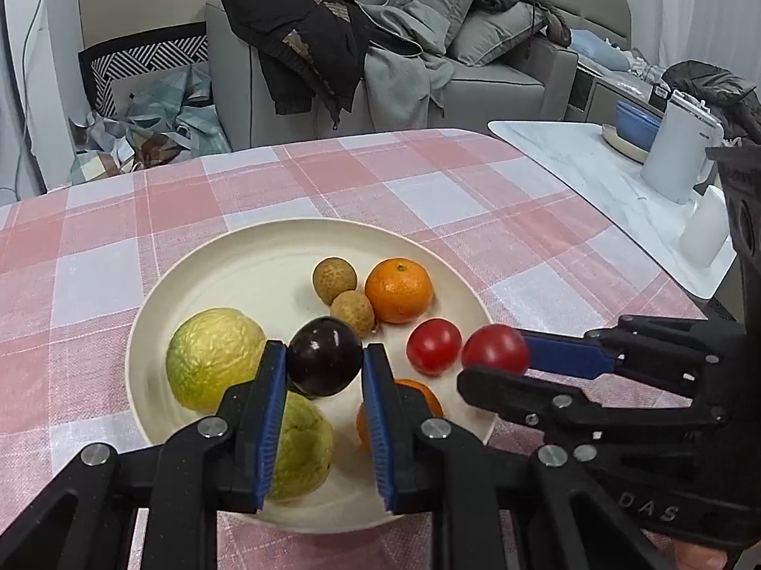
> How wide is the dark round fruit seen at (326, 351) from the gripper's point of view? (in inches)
1.0 in
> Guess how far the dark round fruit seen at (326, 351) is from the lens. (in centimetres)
The camera is 11.2 cm from the dark round fruit seen at (326, 351).
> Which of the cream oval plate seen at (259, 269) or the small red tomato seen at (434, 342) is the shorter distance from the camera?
The small red tomato is nearer the lens.
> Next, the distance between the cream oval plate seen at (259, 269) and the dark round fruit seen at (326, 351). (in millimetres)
Roughly 145 mm in a straight line.
